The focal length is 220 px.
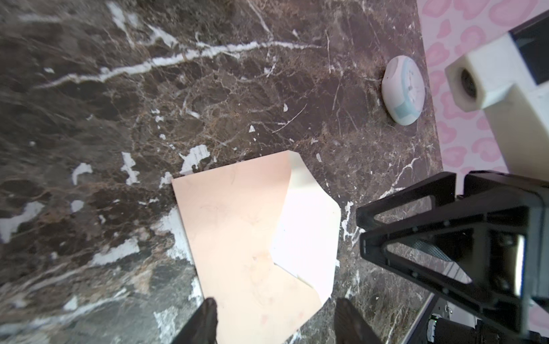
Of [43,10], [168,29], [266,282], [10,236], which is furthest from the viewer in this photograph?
[266,282]

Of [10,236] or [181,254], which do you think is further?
[181,254]

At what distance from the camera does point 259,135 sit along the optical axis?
218 millimetres

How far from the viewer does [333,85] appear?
0.305 meters

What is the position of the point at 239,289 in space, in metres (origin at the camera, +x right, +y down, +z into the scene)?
(-0.029, 0.091, 0.182)

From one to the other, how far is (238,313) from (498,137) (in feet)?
0.726

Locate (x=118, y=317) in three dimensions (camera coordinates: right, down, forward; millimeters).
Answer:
(-96, 84, 135)

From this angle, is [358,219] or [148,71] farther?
[358,219]

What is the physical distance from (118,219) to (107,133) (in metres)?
0.052

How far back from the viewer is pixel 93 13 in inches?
5.82

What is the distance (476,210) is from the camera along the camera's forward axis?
113 mm

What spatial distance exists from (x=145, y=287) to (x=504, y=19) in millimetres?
784

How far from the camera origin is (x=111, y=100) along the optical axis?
5.81 inches

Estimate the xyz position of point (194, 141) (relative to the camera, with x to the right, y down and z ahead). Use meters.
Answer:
(-0.063, -0.022, 0.179)

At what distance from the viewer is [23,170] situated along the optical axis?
0.389ft

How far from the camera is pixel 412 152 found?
17.83 inches

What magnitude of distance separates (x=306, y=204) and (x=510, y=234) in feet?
0.520

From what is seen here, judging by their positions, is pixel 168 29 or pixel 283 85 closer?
pixel 168 29

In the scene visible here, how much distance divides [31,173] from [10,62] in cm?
5.6

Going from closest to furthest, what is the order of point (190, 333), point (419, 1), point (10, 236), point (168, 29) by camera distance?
point (190, 333) → point (10, 236) → point (168, 29) → point (419, 1)

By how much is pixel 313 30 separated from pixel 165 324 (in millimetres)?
323

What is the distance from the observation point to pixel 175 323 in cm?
15.4

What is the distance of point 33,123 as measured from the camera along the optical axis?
0.124 m
